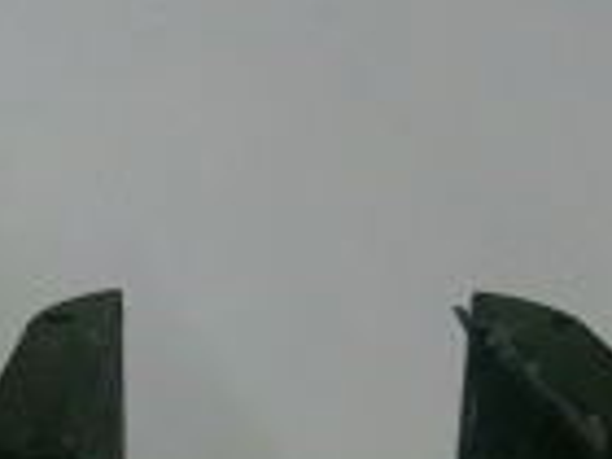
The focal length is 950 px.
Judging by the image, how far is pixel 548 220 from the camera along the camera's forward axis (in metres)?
0.298

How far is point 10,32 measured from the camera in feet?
0.761

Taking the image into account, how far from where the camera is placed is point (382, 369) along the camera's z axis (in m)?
0.233

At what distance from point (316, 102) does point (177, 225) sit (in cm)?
6.8

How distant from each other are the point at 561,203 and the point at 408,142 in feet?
0.184

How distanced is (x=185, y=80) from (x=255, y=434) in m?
0.099

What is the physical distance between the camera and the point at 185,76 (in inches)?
10.01

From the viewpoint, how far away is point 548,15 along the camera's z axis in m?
0.364

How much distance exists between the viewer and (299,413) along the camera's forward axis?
0.700 feet

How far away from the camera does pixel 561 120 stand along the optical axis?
0.331 m

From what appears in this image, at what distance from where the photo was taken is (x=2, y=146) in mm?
213

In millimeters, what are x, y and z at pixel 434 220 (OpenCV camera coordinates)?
(35, -2, 272)

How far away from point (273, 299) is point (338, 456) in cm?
4.1

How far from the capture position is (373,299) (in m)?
0.244

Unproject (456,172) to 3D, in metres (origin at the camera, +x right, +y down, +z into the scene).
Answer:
(0.044, -0.016, 0.288)

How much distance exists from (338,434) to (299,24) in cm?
13.1

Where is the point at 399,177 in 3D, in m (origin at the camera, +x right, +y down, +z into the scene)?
(0.026, -0.014, 0.275)

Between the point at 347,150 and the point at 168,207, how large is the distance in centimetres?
6.3
